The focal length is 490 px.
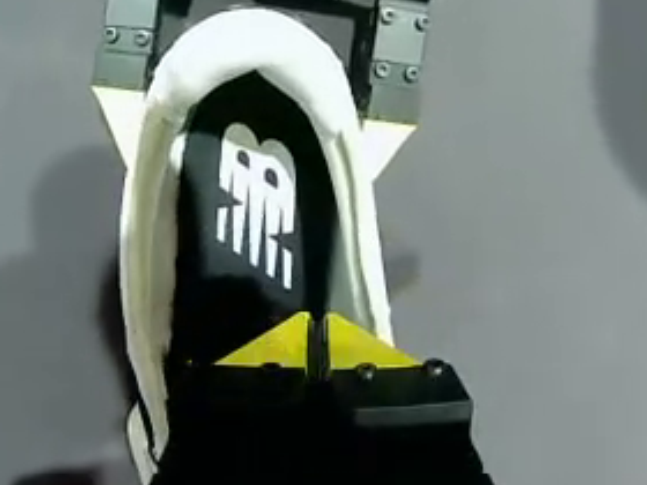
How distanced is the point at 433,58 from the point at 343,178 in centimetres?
13.5

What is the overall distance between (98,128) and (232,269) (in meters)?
0.094

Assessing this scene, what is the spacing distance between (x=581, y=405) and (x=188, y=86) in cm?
30.5

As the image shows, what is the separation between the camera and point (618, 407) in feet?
0.957

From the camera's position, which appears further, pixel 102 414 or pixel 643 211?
pixel 643 211

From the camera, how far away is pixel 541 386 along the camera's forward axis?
0.271 m

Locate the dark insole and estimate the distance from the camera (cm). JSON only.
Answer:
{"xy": [246, 213], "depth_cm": 17.9}

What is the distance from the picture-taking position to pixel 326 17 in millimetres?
220

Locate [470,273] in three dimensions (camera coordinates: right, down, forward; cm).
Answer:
(7.7, 1.8, 25.1)

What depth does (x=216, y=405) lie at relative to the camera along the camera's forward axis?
3.28 inches

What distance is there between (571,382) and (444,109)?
0.192 meters

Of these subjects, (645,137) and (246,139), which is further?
(645,137)

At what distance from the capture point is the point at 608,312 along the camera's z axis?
27.9 cm

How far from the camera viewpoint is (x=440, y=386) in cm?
8.7

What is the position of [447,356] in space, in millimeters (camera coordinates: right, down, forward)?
(65, 63, 253)

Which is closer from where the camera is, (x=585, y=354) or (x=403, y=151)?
(x=403, y=151)

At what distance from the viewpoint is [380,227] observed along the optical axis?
23.8 centimetres

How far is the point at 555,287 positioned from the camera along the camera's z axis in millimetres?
266
